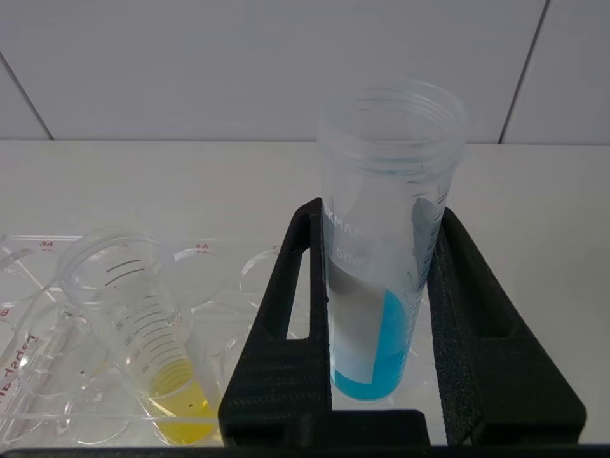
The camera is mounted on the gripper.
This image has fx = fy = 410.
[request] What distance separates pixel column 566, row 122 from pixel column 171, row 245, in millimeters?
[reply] Looks like 330 mm.
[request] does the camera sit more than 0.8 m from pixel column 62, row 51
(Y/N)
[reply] N
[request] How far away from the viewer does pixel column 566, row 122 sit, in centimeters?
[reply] It's roughly 32.5 cm from the lens.
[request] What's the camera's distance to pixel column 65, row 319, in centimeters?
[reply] About 26.0 cm from the camera.
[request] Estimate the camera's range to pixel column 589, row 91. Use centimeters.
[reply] Around 30.4 cm.
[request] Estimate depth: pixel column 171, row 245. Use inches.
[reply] Estimated at 11.6 in.
